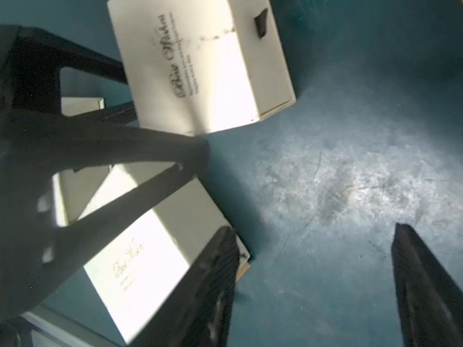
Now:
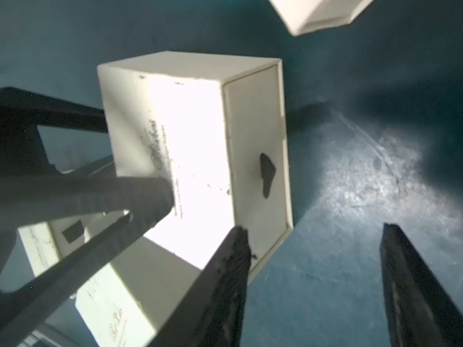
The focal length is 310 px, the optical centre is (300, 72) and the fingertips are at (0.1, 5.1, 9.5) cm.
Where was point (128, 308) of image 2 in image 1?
[155, 244]
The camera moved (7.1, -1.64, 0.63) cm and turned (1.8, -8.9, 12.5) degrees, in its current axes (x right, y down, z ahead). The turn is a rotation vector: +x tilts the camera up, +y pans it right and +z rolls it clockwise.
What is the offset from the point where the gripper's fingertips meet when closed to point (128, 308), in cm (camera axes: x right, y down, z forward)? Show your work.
Match in image 1: (155, 244)
Lens distortion: small
Without the rotation = (155, 244) rotated by (-1.8, 8.9, -12.5) degrees = (247, 270)
Shift in x = 247 − 128 = 119 px
Pixels from centre = 247 − 300 = -53 px
Depth = (focal length × move right − pixels from centre × move ahead) ÷ shift = (310 × 7.1 − (-53) × 0.63) ÷ 119 = (2201 − (-33.39)) ÷ 119 = 2234.39 ÷ 119 = 18.8 cm
Right of the camera ≈ -10.6 cm
Down from the camera ≈ 13.5 cm
Offset = (right, down, depth) − fingertips = (-10.6, 13.5, 18.8) − (0.1, 5.1, 9.5) = (-10.7, 8.4, 9.3) cm
Would closing now pinch that exact spot? no
